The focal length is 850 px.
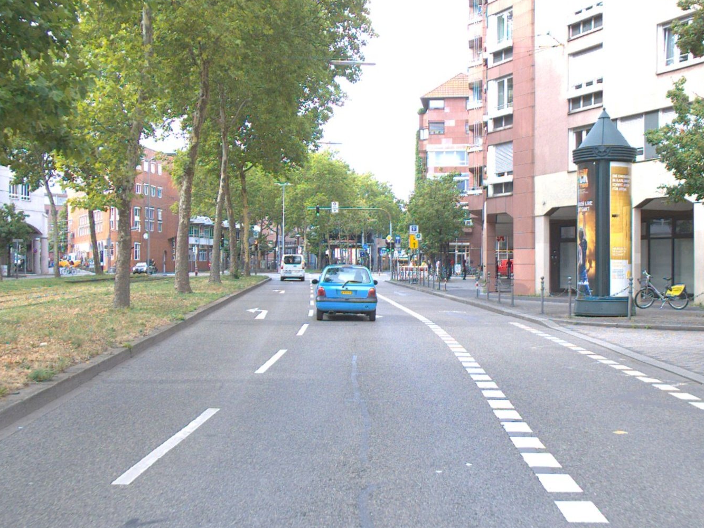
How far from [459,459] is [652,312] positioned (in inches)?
709

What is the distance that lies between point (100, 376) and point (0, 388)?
7.72 feet

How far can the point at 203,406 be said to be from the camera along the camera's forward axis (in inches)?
354

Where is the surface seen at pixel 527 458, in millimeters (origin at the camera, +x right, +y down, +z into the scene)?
(1387, 1464, 6716)

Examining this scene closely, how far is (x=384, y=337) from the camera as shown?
56.1 feet

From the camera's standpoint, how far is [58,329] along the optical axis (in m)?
15.8

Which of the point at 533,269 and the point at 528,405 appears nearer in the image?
the point at 528,405

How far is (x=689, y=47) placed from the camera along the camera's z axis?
42.2ft

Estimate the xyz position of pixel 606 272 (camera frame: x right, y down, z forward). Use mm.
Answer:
(6763, 225, 22487)

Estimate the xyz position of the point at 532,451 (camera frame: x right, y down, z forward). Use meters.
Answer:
(1.49, 1.48, 7.02)

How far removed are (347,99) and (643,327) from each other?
26.6 m

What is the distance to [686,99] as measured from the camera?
23413 mm

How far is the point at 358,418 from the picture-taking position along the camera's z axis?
8.47 meters

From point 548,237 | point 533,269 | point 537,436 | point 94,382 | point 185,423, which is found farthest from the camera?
point 548,237

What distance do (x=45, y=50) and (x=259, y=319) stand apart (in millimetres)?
11785

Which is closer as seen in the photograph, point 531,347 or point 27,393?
point 27,393

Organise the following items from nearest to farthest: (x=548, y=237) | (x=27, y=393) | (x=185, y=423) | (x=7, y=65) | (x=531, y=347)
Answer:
(x=185, y=423) → (x=27, y=393) → (x=7, y=65) → (x=531, y=347) → (x=548, y=237)

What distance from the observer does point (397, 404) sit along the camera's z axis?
30.4ft

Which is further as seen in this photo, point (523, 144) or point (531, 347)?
point (523, 144)

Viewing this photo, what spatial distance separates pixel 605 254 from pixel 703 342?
6.58 m

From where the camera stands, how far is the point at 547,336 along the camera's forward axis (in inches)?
710

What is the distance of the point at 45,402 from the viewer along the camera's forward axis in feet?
29.0

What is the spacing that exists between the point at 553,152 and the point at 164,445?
28501 mm
